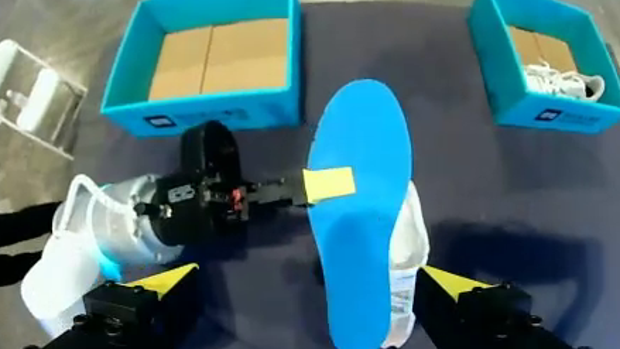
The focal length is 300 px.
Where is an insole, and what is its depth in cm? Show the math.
Position in the image: (363, 132)
Endpoints: (310, 217), (396, 217)
Span in the image = 396 - 310 = 86 px
True span ~ 7.2 cm
Depth = focal length * true span / span in the image = 300 * 7.2 / 86 = 25.1 cm
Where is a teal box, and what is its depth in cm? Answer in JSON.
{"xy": [502, 4], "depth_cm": 53.3}
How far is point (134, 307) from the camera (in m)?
0.061
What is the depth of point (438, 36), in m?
0.601
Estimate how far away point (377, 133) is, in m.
0.248
